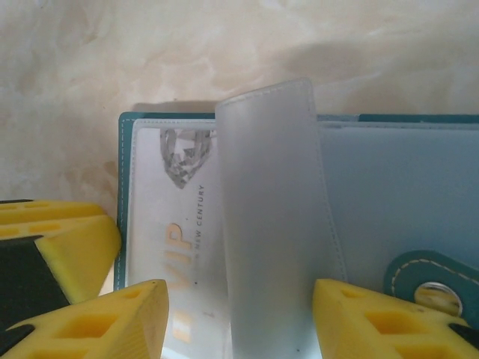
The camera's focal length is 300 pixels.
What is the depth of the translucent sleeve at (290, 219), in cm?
9.8
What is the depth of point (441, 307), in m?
0.076
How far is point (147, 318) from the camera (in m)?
0.076
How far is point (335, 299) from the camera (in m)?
0.076
